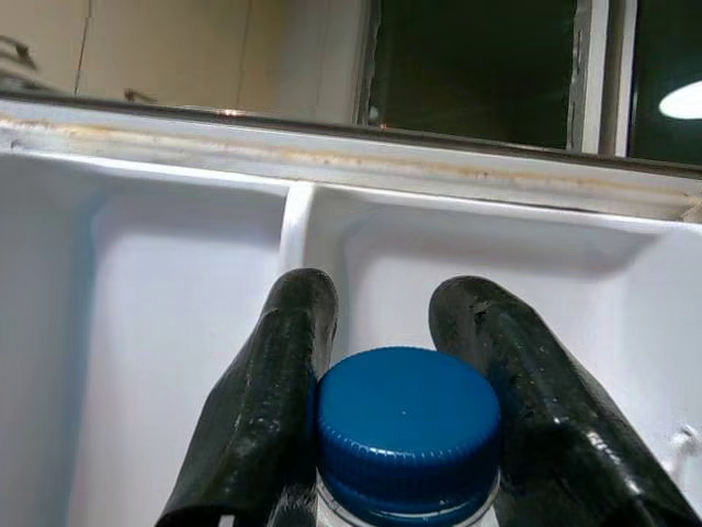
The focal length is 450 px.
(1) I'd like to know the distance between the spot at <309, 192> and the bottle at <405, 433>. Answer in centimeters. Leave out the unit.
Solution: 15
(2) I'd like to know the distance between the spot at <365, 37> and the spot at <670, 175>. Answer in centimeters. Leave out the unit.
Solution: 95
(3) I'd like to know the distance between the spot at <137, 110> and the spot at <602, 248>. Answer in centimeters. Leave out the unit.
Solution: 24
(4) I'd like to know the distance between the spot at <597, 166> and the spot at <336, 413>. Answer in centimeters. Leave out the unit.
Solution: 21
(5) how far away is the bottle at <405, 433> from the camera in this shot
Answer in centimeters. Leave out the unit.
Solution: 6
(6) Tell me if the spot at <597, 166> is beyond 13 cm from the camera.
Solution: yes
